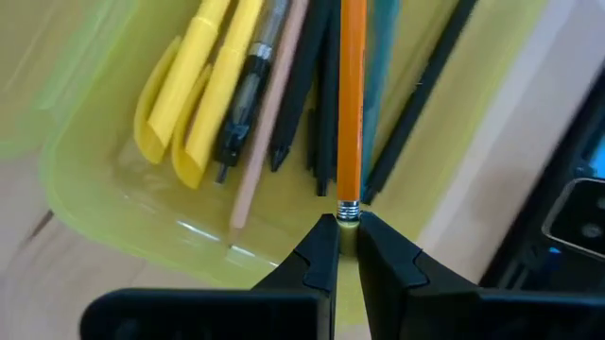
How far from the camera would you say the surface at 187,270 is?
~14.3 centimeters
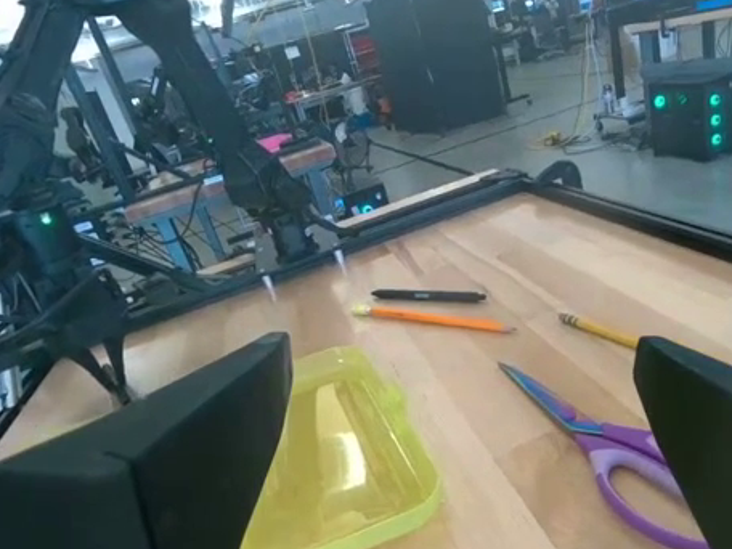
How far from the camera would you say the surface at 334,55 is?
~407.8 centimeters
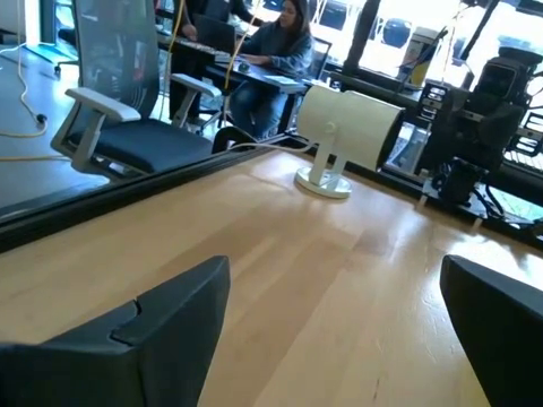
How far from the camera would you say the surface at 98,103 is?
~133.6 centimeters
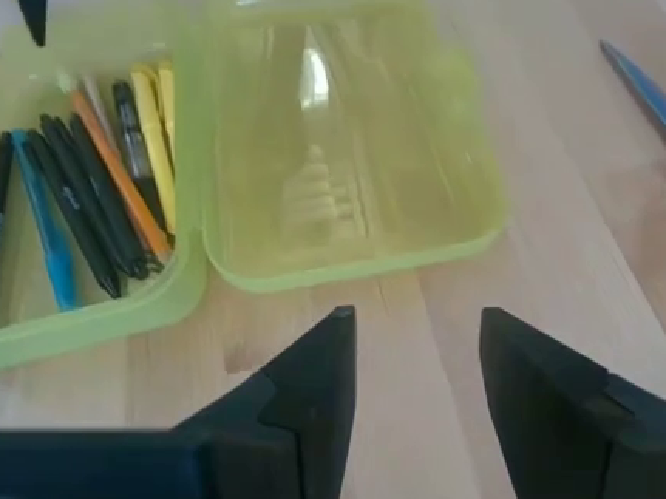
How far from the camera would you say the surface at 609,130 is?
~25.1 centimeters
